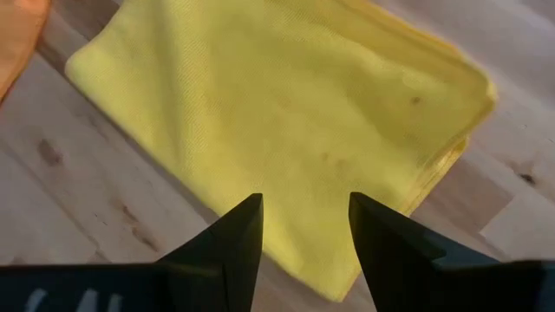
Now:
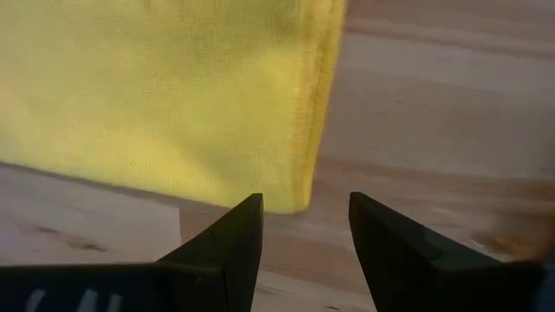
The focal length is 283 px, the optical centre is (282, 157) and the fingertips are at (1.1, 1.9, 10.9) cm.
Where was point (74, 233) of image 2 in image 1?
[146, 225]
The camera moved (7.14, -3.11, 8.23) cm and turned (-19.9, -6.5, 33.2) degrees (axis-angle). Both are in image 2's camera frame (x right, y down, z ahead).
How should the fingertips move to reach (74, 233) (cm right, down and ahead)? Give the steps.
Match in image 1: (146, 225)
Lens distortion: small
Corrected for the turn = (146, 225) rotated by (19.9, 6.5, -33.2) degrees = (216, 178)
Disparity in x = 216 - 74 = 142 px
Pixels from centre = 216 - 282 = -66 px
Depth = (focal length · move right - pixels from centre · move ahead) / disparity = (283 · 7.14 - (-66) · 8.23) / 142 = (2020.62 - (-543.18)) / 142 = 2563.8 / 142 = 18.1 cm
Right of the camera ≈ -13.6 cm
Down from the camera ≈ 4.9 cm
From the fingertips = (right, down, depth) - fingertips = (-13.6, 4.9, 18.1) - (1.1, 1.9, 10.9) = (-14.7, 3.0, 7.2) cm
Is that point where the fingertips would close? no
